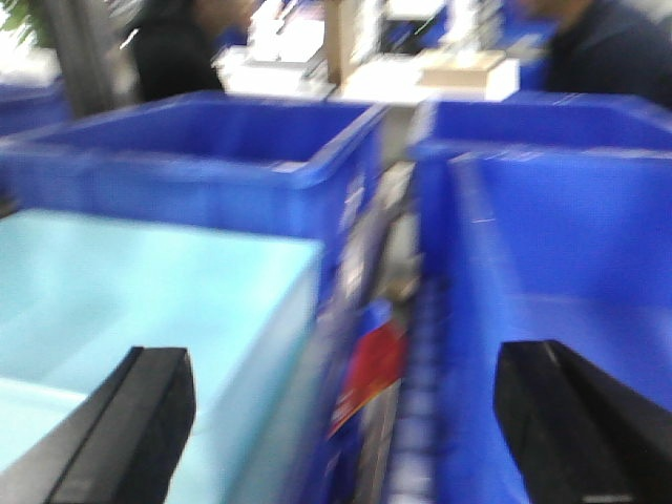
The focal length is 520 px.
> depth from camera for the point at (198, 488)
No need to be exact.
29 centimetres.
> Let me know the depth of the point at (227, 207). No need to be exact.
49 centimetres.
> Let me know whether the point at (567, 474) is farther from the camera than 4 centimetres.
Yep.
> Find the distance between the point at (431, 237) and the camera. No need to be exact.
64 centimetres.
